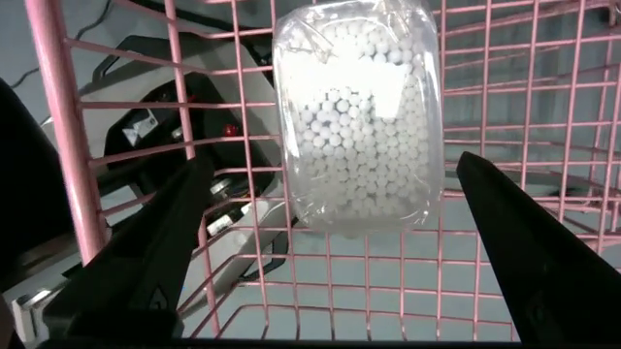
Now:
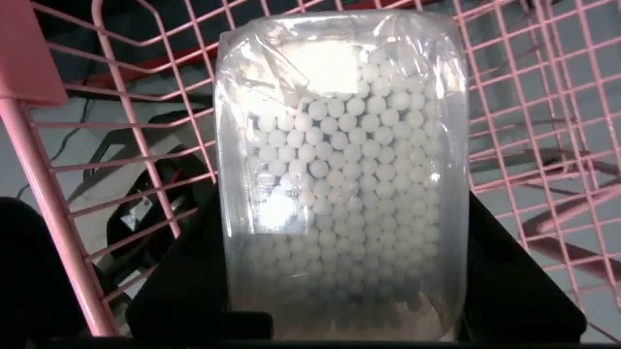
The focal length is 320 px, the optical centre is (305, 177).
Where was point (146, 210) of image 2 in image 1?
[150, 128]
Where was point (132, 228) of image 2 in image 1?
[132, 143]
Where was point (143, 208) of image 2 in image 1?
[147, 126]
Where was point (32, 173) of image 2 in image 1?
[43, 37]
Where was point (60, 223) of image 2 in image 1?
[67, 110]
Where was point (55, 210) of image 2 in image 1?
[64, 93]
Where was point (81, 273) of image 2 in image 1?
[81, 177]
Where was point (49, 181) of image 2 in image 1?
[63, 55]
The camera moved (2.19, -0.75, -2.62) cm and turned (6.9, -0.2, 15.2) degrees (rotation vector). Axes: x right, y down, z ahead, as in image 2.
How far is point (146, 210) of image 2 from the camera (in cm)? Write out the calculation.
Match in image 1: (150, 128)
Lens distortion: small
Without the rotation = (150, 128) rotated by (-6.9, 0.2, -15.2) degrees = (150, 208)
Parallax in x = 150 - 146 = 4 px, too small to triangulate
Estimated depth ≈ 77.3 cm
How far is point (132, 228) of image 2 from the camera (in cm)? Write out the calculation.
Match in image 1: (132, 143)
Lens distortion: small
Without the rotation = (132, 143) rotated by (-6.9, 0.2, -15.2) degrees = (135, 228)
Parallax in x = 135 - 132 = 3 px, too small to triangulate
Estimated depth ≈ 79.2 cm
